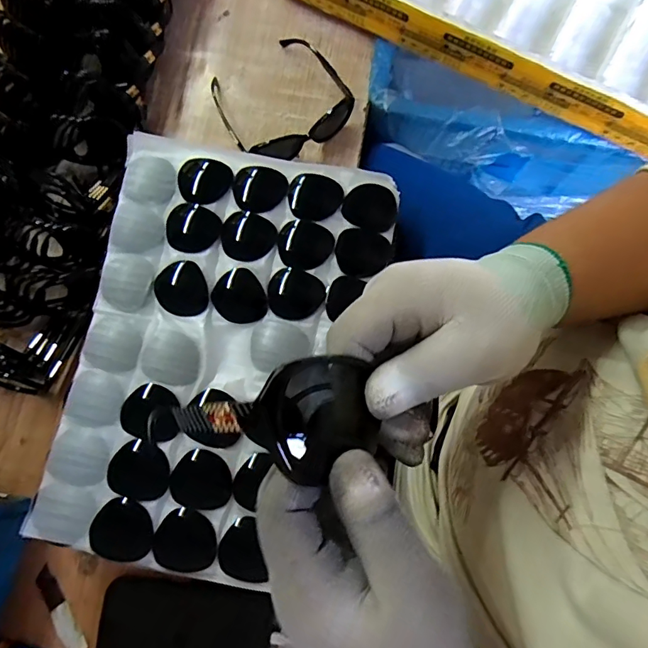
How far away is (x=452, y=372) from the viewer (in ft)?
0.676

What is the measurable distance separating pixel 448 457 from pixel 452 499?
0.100 ft

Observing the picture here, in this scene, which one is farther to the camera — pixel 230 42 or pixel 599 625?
pixel 230 42

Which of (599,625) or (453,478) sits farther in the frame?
(453,478)

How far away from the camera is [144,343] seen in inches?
16.56

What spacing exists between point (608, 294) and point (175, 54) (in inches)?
22.66

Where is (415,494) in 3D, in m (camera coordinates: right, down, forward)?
(0.080, 0.151, 0.402)

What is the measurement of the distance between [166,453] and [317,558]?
259 millimetres

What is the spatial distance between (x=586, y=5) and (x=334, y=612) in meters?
0.706

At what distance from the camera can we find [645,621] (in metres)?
0.207

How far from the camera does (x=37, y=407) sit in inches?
19.97

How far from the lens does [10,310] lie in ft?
1.596

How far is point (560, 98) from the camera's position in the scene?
1.728 ft

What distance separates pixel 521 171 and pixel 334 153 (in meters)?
0.284

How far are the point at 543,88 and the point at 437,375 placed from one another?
48.0cm

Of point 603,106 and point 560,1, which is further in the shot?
point 560,1

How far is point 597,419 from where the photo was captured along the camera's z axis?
269mm

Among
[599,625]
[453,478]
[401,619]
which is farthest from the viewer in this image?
[453,478]

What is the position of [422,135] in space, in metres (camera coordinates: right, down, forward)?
(0.126, -0.241, 0.579)

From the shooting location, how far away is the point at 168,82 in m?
0.576

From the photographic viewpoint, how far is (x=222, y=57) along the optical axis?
58.1 centimetres

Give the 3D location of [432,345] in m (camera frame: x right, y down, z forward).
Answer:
(0.050, 0.010, 0.211)

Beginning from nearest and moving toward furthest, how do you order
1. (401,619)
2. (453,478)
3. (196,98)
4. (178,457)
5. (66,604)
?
(401,619)
(453,478)
(178,457)
(66,604)
(196,98)
